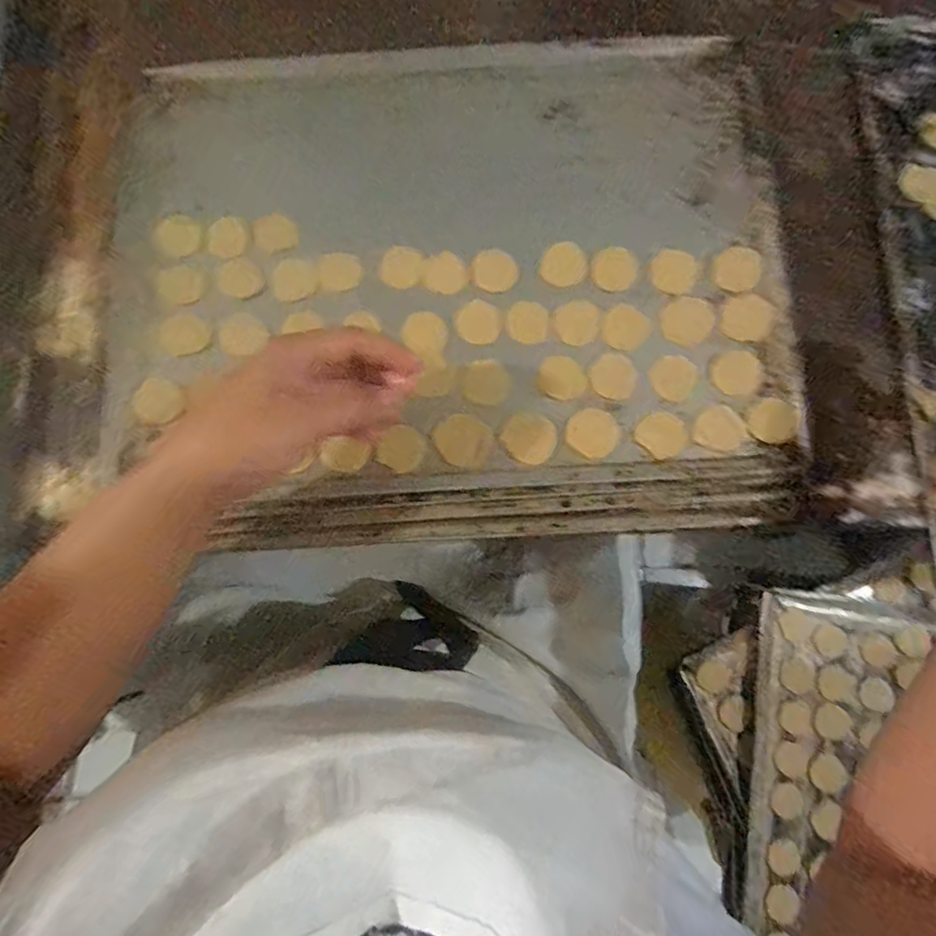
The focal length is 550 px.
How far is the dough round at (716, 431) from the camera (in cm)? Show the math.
Edges: (691, 434), (747, 434)
Real span ≈ 3.7 cm
Apparent span = 747 - 691 = 56 px
Depth = focal length × real span / apparent span = 550 × 3.7 / 56 = 36.3 cm
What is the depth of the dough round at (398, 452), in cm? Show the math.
Edges: (381, 437), (423, 461)
Real span ≈ 3.1 cm
Apparent span = √((423 - 381)² + (461 - 437)²) = 48 px
Depth = focal length × real span / apparent span = 550 × 3.1 / 48 = 35.5 cm
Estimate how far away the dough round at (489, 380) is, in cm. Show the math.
Edges: (462, 383), (510, 383)
Real span ≈ 3.3 cm
Apparent span = 510 - 462 = 48 px
Depth = focal length × real span / apparent span = 550 × 3.3 / 48 = 37.8 cm
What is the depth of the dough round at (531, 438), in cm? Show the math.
Edges: (499, 438), (557, 438)
Real span ≈ 3.8 cm
Apparent span = 557 - 499 = 58 px
Depth = focal length × real span / apparent span = 550 × 3.8 / 58 = 36.0 cm
